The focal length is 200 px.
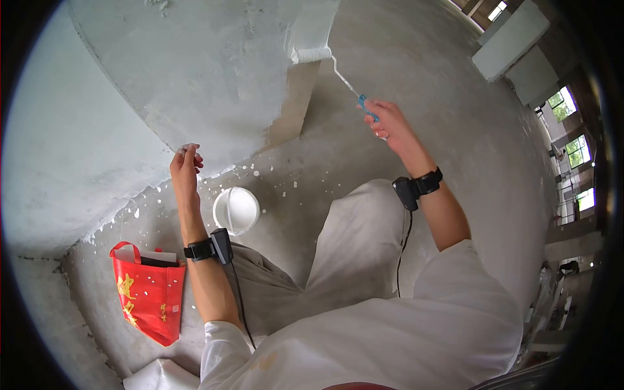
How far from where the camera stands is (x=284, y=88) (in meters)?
0.548

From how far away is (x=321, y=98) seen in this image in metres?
1.016

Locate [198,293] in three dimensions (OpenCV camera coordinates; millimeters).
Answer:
(-212, 211, 310)

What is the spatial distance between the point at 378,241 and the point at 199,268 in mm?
378

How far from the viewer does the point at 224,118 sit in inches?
21.18

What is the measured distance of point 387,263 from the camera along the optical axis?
424 millimetres

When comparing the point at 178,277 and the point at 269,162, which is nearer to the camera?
the point at 178,277

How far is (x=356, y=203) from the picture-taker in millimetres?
448

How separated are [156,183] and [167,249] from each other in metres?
0.310

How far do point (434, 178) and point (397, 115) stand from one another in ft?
0.466

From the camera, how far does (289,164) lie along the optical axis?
94.2 centimetres

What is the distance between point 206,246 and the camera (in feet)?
1.126

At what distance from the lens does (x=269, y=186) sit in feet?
2.930

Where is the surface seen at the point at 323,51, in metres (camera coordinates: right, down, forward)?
(0.047, -0.353, 0.436)

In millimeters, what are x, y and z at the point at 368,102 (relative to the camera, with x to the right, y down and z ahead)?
(135, -182, 391)

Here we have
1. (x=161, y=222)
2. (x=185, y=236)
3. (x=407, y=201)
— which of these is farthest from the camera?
(x=161, y=222)

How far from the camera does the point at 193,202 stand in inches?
13.66

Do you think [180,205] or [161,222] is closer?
[180,205]

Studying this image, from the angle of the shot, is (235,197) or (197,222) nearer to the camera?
(197,222)

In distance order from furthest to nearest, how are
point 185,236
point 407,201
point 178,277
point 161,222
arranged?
point 161,222, point 178,277, point 407,201, point 185,236

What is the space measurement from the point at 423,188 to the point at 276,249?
663 millimetres

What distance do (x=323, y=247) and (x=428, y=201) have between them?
0.960ft

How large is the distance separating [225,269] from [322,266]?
0.784ft
